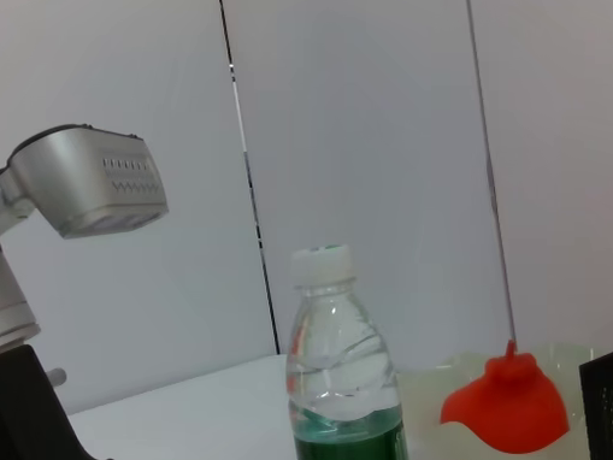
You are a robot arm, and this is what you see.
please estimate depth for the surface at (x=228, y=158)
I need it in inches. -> 37.9 in
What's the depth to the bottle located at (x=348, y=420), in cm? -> 37.1 cm
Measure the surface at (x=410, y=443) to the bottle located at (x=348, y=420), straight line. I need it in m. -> 0.145 m
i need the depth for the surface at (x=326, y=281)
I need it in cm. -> 37.9 cm
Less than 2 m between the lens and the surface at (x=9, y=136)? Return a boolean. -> true
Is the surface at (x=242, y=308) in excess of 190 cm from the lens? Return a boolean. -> false
